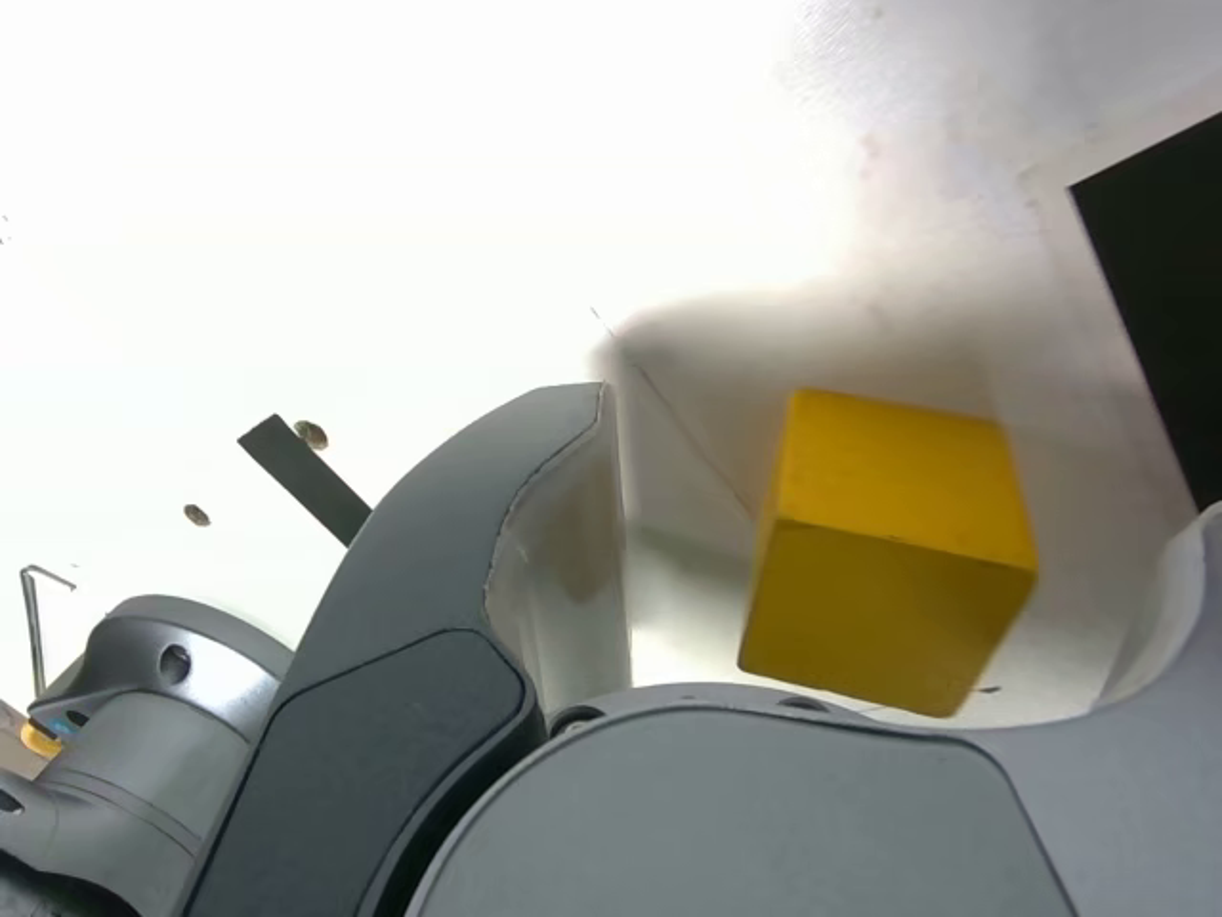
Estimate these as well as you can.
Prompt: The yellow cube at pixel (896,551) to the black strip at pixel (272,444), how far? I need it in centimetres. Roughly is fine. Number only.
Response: 16

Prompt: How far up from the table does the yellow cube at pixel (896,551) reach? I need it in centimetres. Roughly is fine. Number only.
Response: 4

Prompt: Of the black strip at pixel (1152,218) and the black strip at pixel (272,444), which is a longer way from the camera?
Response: black strip at pixel (272,444)

